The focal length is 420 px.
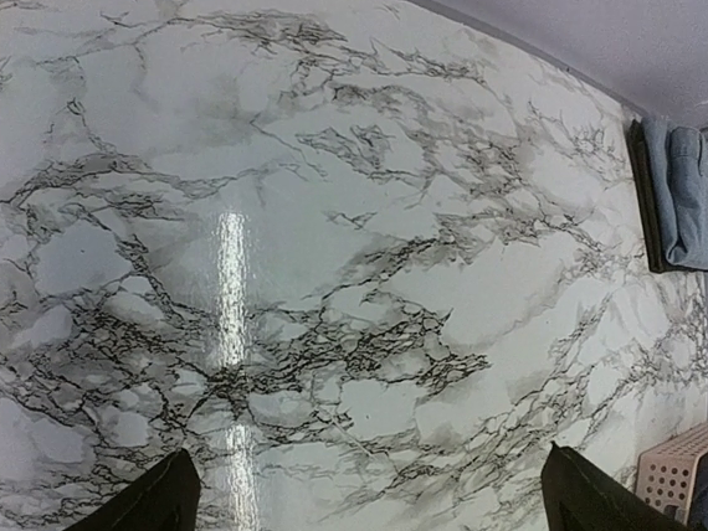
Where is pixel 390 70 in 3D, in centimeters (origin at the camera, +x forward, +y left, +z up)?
(30.8, -2.8, 15.5)

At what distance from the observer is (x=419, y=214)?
0.30 meters

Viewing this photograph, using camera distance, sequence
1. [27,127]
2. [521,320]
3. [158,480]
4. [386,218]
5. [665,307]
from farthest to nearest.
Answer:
[665,307], [521,320], [386,218], [27,127], [158,480]

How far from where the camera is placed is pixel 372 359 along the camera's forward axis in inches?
10.50

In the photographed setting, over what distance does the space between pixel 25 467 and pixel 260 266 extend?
7.43 inches

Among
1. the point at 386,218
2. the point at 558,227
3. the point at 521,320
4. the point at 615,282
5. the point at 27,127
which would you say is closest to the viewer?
the point at 27,127

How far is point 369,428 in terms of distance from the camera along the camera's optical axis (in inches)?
10.19

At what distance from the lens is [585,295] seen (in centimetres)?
37.4

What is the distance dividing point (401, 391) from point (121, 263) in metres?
0.19

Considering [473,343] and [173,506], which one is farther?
[473,343]

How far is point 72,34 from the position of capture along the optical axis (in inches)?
8.10

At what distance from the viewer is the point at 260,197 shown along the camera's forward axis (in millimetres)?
250

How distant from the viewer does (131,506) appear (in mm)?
66

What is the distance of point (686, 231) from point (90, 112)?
618mm

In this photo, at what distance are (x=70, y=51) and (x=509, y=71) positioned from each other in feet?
1.27

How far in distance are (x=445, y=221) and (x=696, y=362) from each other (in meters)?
0.55

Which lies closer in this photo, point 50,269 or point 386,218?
point 50,269

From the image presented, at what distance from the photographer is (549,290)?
1.146 feet

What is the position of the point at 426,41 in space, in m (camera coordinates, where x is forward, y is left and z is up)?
(0.330, -0.063, 0.198)

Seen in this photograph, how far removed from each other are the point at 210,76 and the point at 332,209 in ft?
0.40

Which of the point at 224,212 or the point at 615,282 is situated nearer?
the point at 224,212

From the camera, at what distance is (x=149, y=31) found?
0.753 feet

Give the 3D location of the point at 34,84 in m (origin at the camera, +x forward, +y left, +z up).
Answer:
(0.193, 0.201, 0.112)
